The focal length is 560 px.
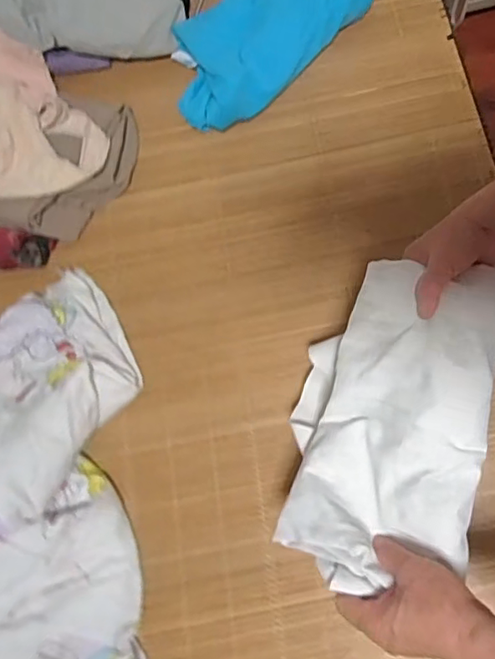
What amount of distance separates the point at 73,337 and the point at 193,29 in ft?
1.444

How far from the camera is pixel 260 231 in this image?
72.4 cm

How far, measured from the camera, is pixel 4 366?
0.734 m

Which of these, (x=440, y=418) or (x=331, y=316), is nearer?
(x=440, y=418)

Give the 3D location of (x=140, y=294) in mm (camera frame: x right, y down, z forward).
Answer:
(-133, -51, 747)

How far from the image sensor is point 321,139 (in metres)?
0.715

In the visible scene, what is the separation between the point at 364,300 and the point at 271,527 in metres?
0.293

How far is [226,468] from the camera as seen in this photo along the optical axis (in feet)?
2.248

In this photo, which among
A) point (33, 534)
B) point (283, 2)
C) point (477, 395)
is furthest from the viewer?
point (283, 2)

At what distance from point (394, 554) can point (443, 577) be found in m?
0.056

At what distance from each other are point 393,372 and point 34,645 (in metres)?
0.464

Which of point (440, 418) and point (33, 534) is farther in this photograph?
point (33, 534)

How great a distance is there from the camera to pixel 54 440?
0.670 m

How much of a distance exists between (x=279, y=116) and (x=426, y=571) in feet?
1.865

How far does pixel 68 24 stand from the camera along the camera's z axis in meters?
0.728

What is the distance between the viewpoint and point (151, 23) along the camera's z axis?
0.743 metres

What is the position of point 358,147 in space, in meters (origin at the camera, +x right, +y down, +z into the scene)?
(0.148, -0.245, 0.707)

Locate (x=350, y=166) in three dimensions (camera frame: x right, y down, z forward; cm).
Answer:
(13.7, -21.8, 70.6)

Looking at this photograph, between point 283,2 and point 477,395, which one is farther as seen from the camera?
point 283,2

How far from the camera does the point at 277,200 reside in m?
0.721

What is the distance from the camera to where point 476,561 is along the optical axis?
61.8cm

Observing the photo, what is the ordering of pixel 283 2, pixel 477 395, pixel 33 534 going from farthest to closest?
1. pixel 283 2
2. pixel 33 534
3. pixel 477 395

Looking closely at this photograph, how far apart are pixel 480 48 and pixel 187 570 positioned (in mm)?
1113
